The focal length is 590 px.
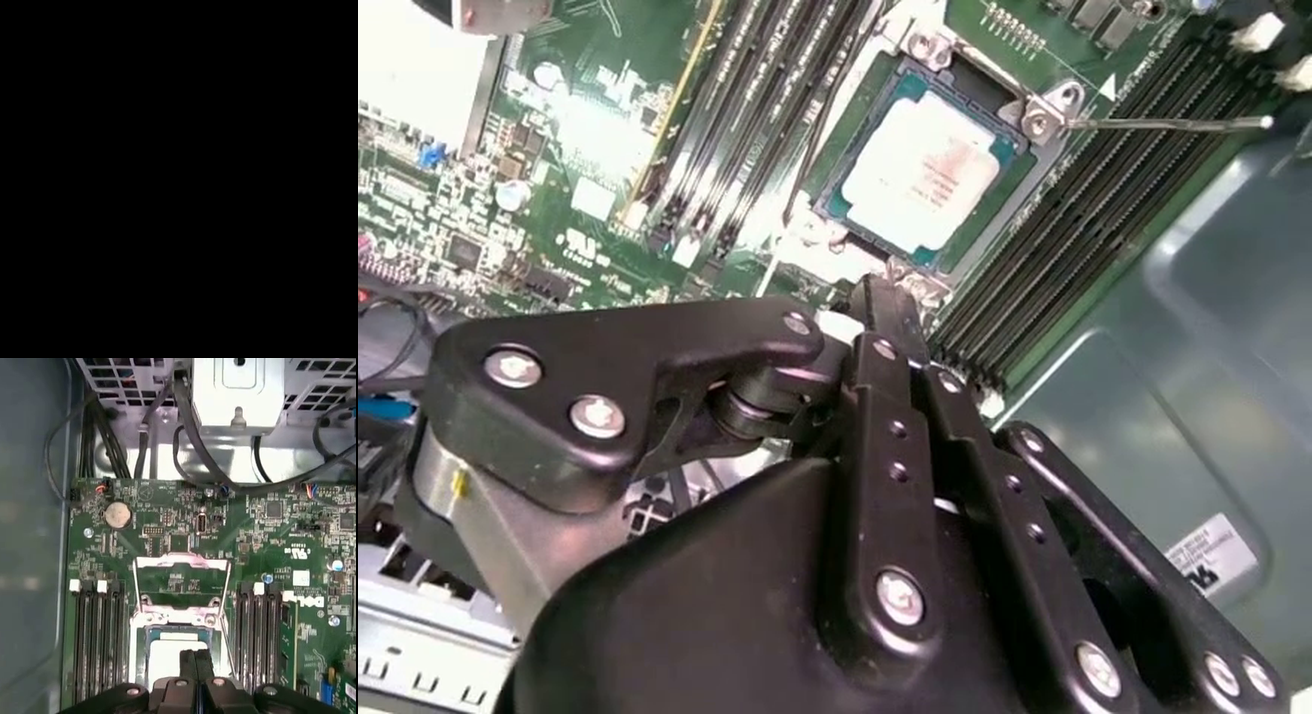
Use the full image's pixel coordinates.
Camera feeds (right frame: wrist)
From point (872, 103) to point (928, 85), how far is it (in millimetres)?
18

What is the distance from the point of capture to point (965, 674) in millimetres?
68

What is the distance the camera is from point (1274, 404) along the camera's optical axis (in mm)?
155

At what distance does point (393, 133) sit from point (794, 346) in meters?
0.183

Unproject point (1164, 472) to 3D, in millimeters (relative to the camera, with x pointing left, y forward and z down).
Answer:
(-99, 174, 36)

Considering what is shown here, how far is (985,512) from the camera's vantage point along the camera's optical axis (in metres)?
0.091

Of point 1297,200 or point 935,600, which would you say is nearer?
point 935,600

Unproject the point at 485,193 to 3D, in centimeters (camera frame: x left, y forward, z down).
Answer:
(12.5, 21.1, -5.7)

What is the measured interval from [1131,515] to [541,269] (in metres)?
0.224

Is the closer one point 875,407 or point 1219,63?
point 875,407

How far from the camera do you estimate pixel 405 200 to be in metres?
0.212

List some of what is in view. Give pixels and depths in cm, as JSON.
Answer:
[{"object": "cpu", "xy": [925, 170], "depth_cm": 19.8}]

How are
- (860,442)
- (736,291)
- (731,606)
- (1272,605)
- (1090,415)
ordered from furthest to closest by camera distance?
(736,291)
(1090,415)
(1272,605)
(860,442)
(731,606)

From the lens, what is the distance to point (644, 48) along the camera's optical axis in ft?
0.609

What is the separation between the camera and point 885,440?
9.1 cm

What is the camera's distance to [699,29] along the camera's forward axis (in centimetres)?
18.2

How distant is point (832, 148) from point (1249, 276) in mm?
139

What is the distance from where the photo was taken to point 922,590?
6.7 cm
